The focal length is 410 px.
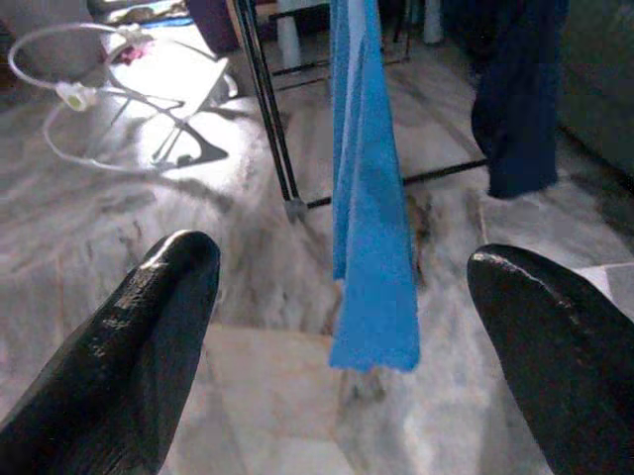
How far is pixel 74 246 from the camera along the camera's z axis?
1.040m

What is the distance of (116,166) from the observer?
47.66 inches

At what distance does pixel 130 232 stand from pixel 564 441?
1.123 metres

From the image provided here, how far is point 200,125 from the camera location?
131.6 cm

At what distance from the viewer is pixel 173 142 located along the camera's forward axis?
1.249 meters

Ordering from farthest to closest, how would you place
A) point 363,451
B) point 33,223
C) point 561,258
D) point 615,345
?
point 33,223
point 561,258
point 363,451
point 615,345

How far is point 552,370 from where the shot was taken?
7.0 centimetres

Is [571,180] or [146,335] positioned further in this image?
[571,180]

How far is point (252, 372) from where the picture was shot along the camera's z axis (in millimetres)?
783

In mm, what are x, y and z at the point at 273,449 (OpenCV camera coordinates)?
(-79, 368, 694)

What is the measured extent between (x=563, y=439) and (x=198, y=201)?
3.610ft

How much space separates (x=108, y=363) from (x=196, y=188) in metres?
1.132

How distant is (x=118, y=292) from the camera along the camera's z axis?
69 millimetres

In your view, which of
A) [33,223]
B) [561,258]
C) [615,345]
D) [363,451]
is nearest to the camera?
[615,345]

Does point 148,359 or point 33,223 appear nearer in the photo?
point 148,359

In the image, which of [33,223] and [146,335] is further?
[33,223]

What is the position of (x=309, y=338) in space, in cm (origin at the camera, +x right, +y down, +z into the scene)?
(-2.0, 20.4, 81.2)

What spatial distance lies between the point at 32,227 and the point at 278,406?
34.88 inches

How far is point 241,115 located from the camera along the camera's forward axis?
4.335 feet

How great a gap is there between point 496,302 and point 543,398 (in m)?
0.022

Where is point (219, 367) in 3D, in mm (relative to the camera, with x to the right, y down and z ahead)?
(-199, 257, 795)

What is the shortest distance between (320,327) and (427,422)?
0.267 metres

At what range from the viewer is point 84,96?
1.034 m
